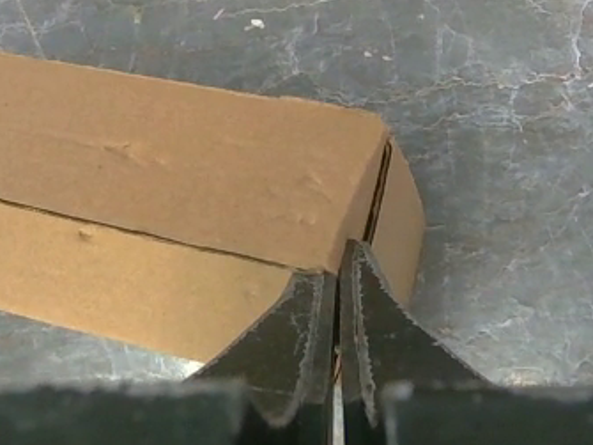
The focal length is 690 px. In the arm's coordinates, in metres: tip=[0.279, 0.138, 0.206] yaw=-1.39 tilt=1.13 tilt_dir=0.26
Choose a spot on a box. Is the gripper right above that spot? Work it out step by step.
Box: at (146, 211)
Going straight down, the gripper lands at: (407, 305)
Error right in the image ≈ -0.050 m
Error up in the image ≈ 0.013 m
Image right, in the arm's axes = (cos(yaw), sin(yaw)) = (cos(-1.39), sin(-1.39)) = (0.180, -0.984)
Image up, in the arm's axes = (-sin(yaw), cos(yaw)) = (0.984, 0.180)
Move = error right × image right + error up × image up = -0.050 × (0.180, -0.984) + 0.013 × (0.984, 0.180) = (0.004, 0.052) m
Goal = tip + move = (0.279, 0.138) + (0.004, 0.052) = (0.283, 0.190) m
Distance to move = √(0.004² + 0.052²) = 0.052 m
Lined up (within 0.02 m)? 0.052 ≥ 0.02, so no
